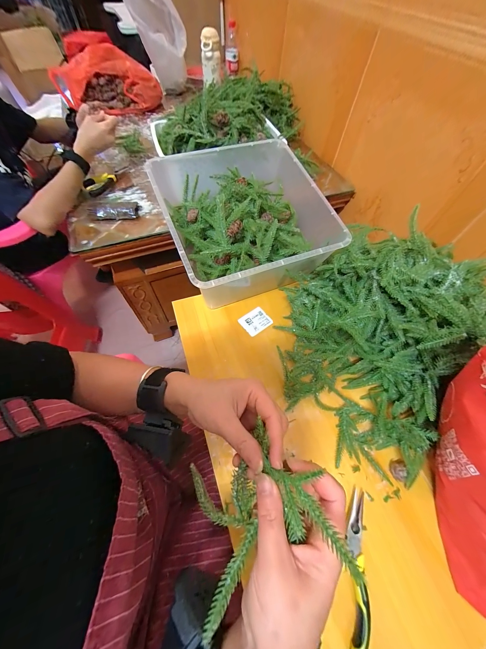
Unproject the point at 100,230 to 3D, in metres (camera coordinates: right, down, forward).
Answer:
(-0.351, -0.232, 0.556)

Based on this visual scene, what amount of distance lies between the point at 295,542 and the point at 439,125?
0.74 m

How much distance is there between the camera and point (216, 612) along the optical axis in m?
0.15

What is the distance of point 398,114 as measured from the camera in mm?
524

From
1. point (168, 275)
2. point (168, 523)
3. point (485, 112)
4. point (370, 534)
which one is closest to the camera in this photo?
point (370, 534)

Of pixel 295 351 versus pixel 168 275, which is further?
pixel 168 275

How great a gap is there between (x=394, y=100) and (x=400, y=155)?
0.11 m

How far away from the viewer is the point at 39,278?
802 mm

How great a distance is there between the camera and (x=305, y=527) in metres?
0.17

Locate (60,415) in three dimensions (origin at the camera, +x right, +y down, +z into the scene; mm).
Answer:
(-169, 84, 209)

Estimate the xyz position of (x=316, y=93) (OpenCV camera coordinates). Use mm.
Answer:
(381, -1193, 1170)

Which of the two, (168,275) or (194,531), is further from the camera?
(168,275)

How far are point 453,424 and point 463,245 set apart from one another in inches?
15.37

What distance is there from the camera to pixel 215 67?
103.2 cm

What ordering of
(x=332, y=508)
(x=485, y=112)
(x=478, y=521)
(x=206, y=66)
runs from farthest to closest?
(x=206, y=66)
(x=485, y=112)
(x=478, y=521)
(x=332, y=508)

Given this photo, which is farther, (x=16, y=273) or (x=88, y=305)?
(x=88, y=305)

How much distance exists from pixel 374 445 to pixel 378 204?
62.9 cm

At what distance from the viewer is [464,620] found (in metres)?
0.27

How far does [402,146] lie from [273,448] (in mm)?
734

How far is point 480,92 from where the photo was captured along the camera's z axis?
1.302 ft

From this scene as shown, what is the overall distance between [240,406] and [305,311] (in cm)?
25.5

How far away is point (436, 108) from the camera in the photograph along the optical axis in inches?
18.15

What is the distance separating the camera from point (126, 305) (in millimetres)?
1196
